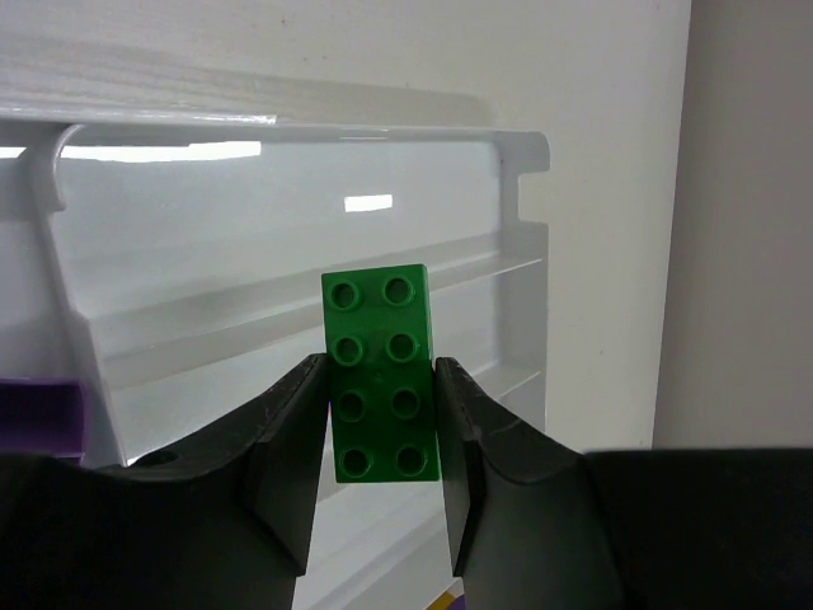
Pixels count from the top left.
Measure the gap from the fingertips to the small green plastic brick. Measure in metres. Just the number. 0.007
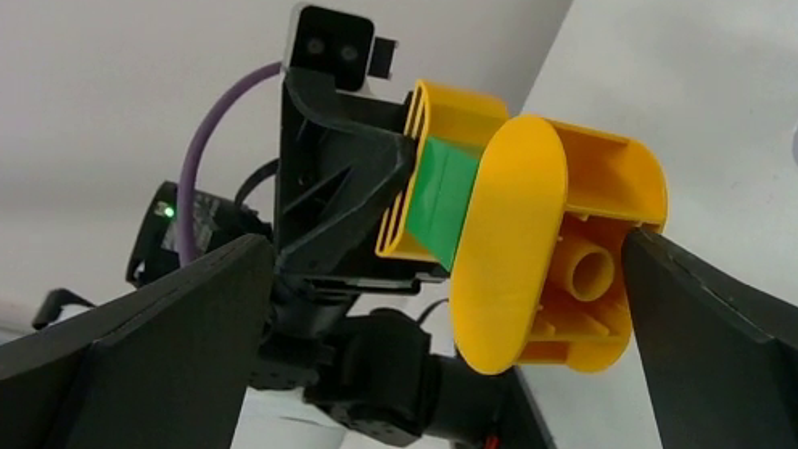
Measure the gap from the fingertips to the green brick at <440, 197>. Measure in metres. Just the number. 0.042
